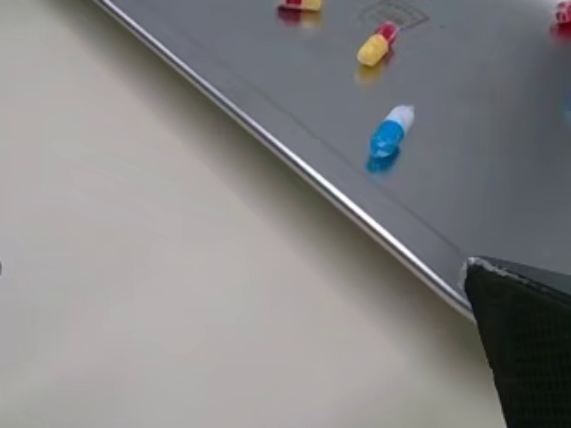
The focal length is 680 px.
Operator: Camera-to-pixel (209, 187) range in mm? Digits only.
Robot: 198
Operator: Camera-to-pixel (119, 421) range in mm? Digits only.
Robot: 145
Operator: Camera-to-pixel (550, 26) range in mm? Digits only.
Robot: 261
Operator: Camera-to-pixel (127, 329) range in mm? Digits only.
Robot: 162
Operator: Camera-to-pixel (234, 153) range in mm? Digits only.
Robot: 208
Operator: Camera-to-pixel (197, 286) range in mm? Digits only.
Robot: 172
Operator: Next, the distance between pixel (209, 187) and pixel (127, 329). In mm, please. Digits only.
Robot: 53
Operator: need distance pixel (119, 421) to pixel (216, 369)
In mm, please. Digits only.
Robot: 25
